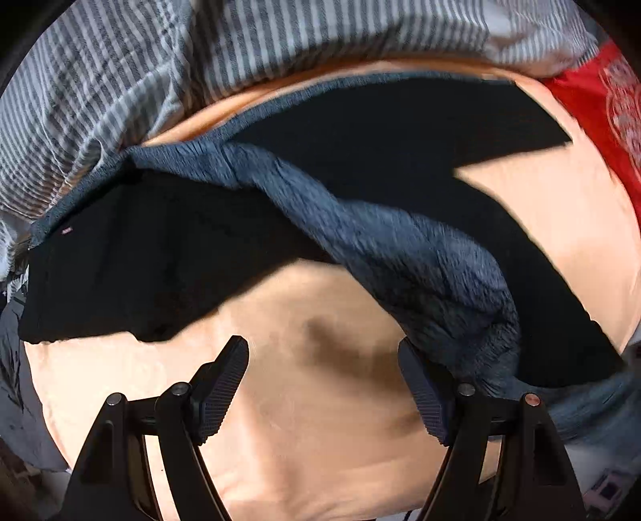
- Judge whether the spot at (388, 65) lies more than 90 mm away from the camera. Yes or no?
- Yes
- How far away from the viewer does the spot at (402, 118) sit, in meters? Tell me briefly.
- The estimated depth of the spot at (402, 118) from the camera is 0.187 m.
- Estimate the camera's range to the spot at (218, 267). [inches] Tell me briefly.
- In camera coordinates, the spot at (218, 267) has a depth of 6.9 in.
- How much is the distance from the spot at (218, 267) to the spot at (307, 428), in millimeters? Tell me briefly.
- The real-world distance between the spot at (218, 267) and the spot at (307, 428) is approximately 137 mm.
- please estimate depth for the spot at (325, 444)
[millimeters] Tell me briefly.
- Relative to the camera, the spot at (325, 444) sits at a depth of 153 mm.
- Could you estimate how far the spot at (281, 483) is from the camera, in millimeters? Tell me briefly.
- The range from the camera to the spot at (281, 483) is 149 mm.
